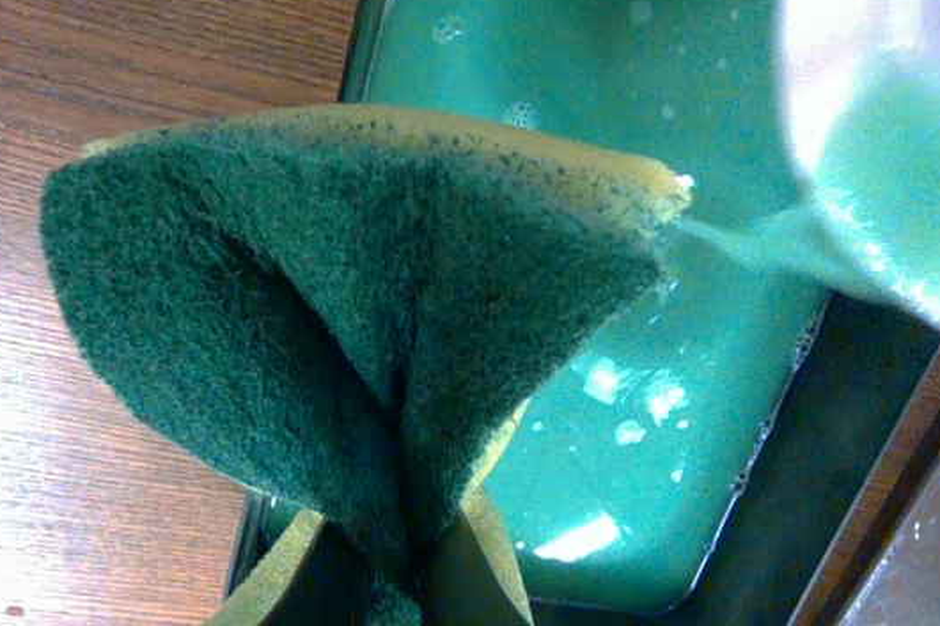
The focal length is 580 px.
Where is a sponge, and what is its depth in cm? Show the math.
Pixel: (346, 325)
Opposite edges: (166, 129), (531, 395)
Size in pixels = √((531 − 166)² + (395 − 129)²) = 452 px
Actual size ≈ 5.1 cm
Depth = focal length × actual size / size in pixels = 580 × 5.1 / 452 = 6.5 cm
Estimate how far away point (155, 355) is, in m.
0.070
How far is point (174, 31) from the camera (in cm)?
16.2
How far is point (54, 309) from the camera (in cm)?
18.0
